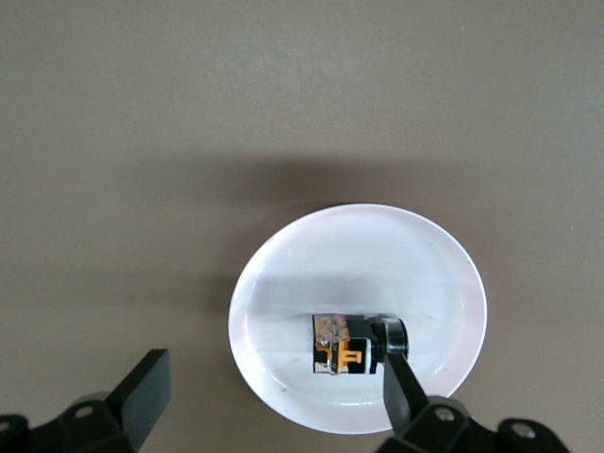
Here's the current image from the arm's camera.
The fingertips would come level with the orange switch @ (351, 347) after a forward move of 0.079 m.
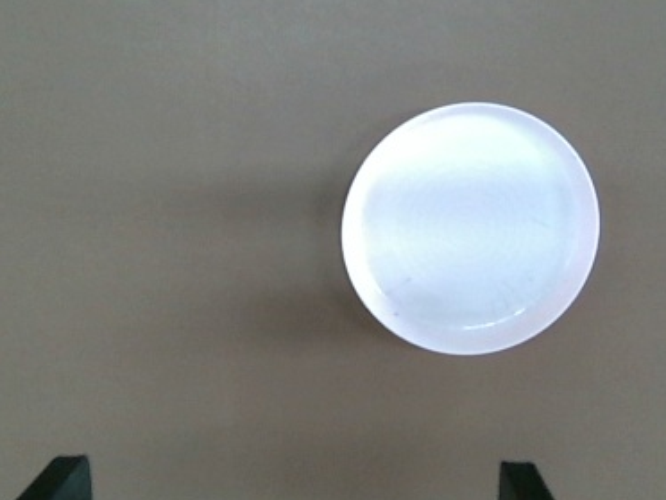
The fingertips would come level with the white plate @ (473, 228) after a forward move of 0.351 m.
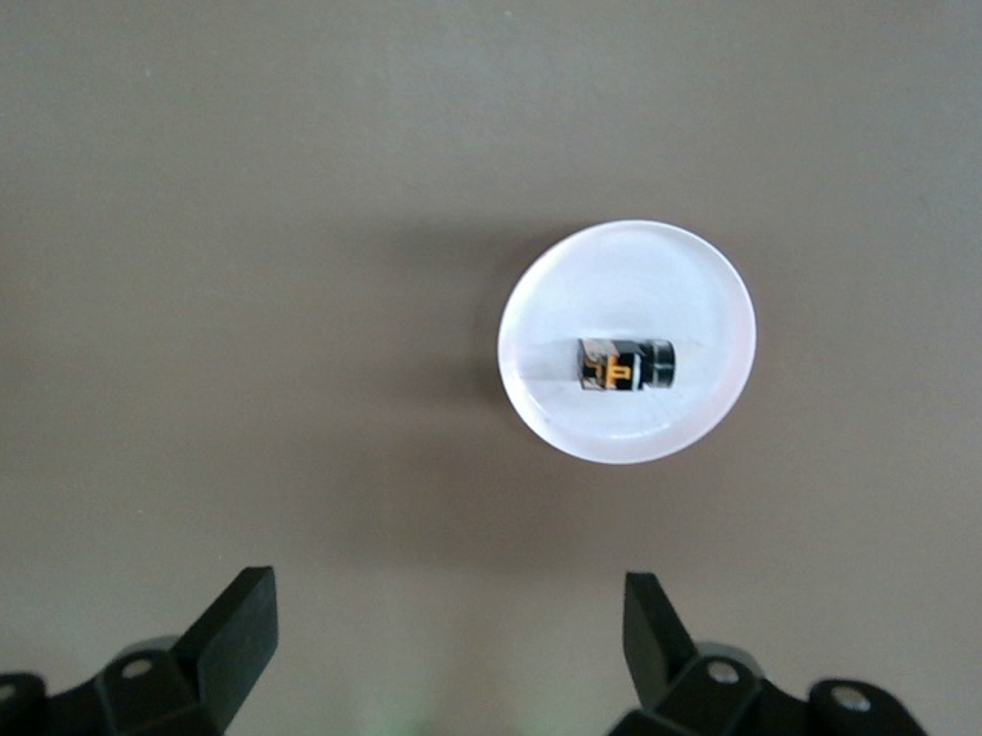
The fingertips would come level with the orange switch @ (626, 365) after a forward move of 0.258 m.
